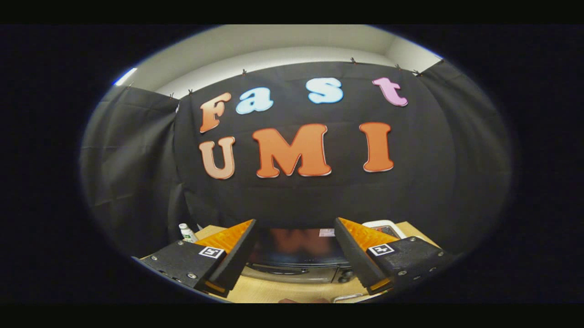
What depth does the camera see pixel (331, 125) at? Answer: around 59.9 cm
